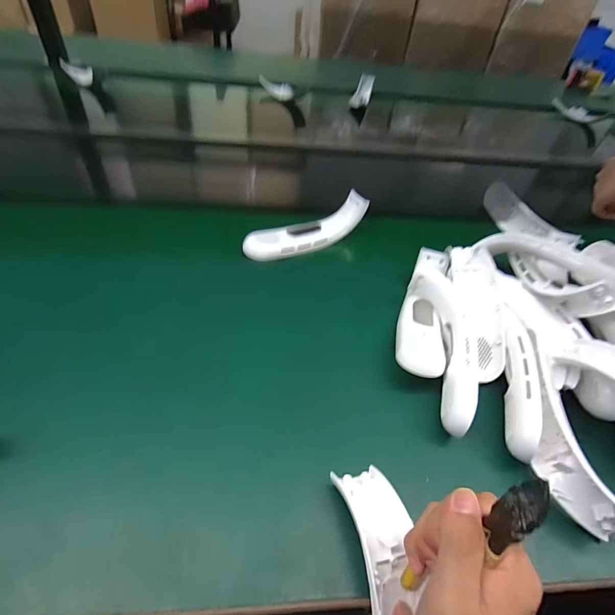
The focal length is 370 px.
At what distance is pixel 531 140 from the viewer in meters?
1.865

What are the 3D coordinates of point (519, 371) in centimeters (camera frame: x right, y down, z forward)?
(21.7, 6.5, 37.7)

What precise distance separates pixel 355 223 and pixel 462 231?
0.777ft

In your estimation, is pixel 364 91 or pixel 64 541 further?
pixel 364 91

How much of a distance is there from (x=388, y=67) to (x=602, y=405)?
1.719 m

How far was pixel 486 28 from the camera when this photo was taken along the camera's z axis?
1.541m

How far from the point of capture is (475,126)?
6.045 ft

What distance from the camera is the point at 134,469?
1.072 feet

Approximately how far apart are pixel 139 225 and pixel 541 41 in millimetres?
1823

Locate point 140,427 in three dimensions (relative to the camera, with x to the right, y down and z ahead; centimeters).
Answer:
(-16.3, 11.7, 36.0)

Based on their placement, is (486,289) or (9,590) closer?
(9,590)

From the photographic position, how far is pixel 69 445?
337 mm

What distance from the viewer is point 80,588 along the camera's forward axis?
25.6 centimetres

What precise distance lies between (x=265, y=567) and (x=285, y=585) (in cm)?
1.9

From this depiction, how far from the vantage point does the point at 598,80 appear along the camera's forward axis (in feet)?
4.690

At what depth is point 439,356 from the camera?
0.392 meters

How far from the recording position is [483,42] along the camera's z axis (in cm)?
157.8

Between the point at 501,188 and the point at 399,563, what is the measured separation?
647 millimetres

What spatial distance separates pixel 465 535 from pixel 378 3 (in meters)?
1.812

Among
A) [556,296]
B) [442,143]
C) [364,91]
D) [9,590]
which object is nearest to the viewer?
[9,590]

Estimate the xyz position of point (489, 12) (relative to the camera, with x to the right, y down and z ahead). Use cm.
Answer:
(74.2, -120.2, 150.0)

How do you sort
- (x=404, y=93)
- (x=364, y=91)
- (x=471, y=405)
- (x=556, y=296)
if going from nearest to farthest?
(x=471, y=405) < (x=556, y=296) < (x=364, y=91) < (x=404, y=93)

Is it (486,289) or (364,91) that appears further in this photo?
(364,91)
